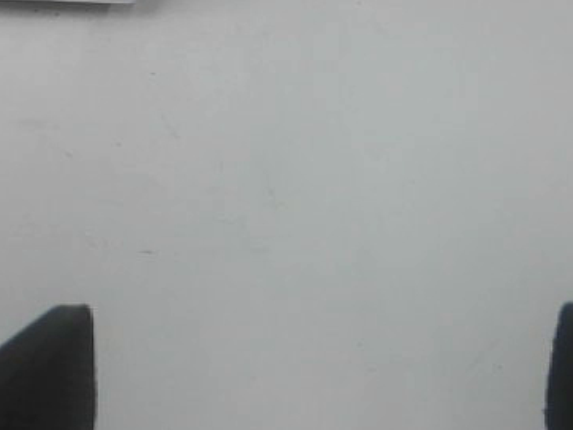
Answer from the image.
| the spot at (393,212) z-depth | 42.9 cm. |
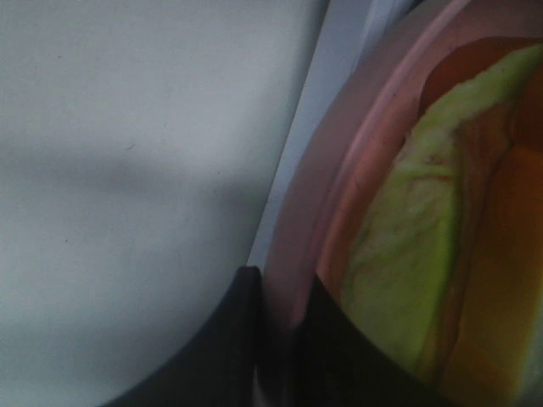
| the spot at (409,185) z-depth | 11.5 cm. |
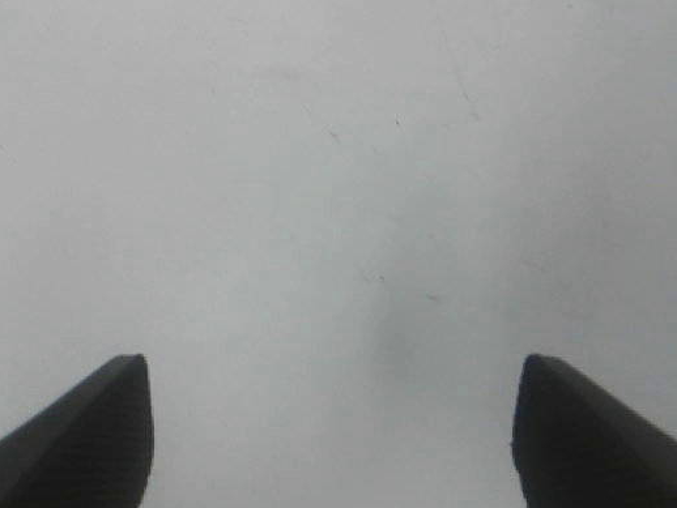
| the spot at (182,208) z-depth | 27.9 cm. |
